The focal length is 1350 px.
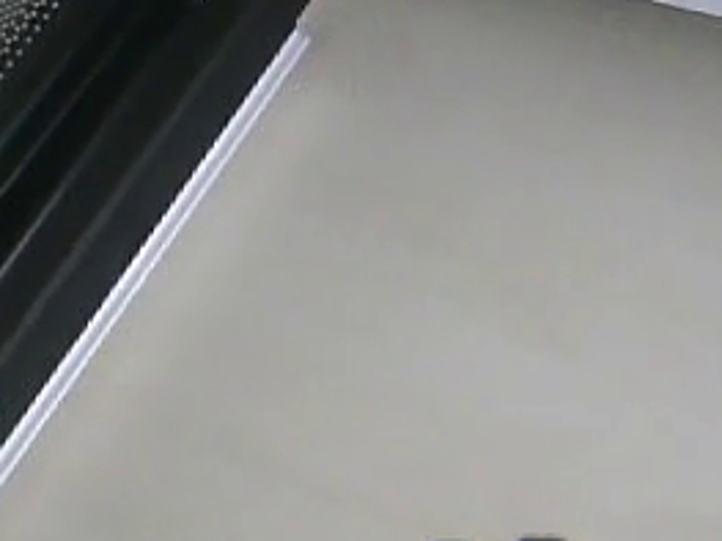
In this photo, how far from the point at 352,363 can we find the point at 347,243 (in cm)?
4.2

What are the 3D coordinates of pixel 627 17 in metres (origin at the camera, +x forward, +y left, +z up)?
(0.415, -0.082, 0.078)

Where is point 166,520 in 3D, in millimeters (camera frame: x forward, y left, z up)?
(386, 54, -70)

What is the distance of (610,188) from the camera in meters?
0.385

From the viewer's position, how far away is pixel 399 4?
0.451 m

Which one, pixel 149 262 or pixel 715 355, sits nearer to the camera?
pixel 715 355

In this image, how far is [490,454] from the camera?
35.7 cm

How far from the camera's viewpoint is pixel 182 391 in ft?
1.335

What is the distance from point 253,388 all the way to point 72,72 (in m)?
0.104

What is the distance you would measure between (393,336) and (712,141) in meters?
0.107

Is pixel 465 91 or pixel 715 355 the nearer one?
pixel 715 355

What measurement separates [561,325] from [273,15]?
137 mm

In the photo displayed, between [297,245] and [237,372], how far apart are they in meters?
0.044

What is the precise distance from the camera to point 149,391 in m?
0.412

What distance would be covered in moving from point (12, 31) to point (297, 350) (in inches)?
4.62

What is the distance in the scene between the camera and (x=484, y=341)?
375 mm

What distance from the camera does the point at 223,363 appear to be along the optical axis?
15.99 inches

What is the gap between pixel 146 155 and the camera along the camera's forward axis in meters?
0.408

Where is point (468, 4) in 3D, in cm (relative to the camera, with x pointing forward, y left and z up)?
(44.2, -3.5, 8.7)

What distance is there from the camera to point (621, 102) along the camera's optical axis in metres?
0.398
